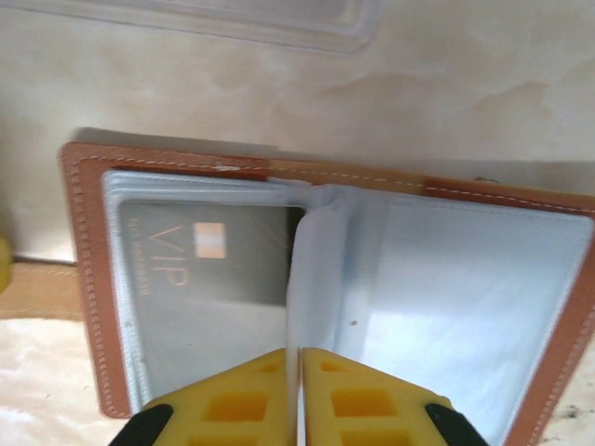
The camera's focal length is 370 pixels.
The surface at (64, 26) or the surface at (385, 384): which one is farther away from the camera? The surface at (64, 26)
Compute the depth of the surface at (186, 270) in camera coordinates. Use millimetres. 111 millimeters
Estimate how far from the lens the surface at (407, 276) is. Use millimetres. 113 millimeters
How far apart are the surface at (407, 276) and the surface at (64, 26) in real space, point to point in millimetres? 117 millimeters
Need depth of the surface at (512, 121) from the camera. Use millimetres. 99 millimeters
